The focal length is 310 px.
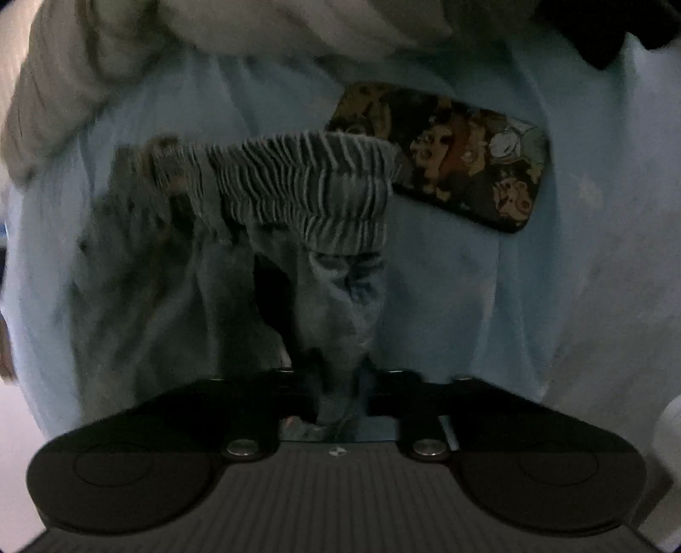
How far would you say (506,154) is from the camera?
157 mm

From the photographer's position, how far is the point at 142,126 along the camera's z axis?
33.0 cm

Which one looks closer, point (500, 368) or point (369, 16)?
point (369, 16)

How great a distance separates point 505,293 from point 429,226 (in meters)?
0.061

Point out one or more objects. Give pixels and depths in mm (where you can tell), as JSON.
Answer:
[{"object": "patterned phone case", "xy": [463, 157], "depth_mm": 168}, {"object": "ribbed waistband", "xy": [307, 187]}, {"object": "light-blue sheet", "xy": [553, 277], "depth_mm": 151}]

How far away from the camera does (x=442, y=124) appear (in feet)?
0.569

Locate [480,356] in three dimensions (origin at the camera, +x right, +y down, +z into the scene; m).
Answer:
(0.086, 0.044, 0.169)

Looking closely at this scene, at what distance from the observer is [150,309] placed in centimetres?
25.8

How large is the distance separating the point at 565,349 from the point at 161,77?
0.526 meters

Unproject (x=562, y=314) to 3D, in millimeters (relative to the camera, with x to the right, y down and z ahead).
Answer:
(132, 20, 149)

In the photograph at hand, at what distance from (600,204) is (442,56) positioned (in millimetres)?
147

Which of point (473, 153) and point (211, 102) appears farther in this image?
point (211, 102)

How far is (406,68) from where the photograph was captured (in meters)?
0.188

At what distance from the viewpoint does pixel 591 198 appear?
0.458 ft

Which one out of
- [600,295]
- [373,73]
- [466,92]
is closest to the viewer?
[600,295]

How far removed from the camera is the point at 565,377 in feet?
0.482

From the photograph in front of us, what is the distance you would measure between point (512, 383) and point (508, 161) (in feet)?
0.432

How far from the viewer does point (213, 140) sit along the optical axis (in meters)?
0.274
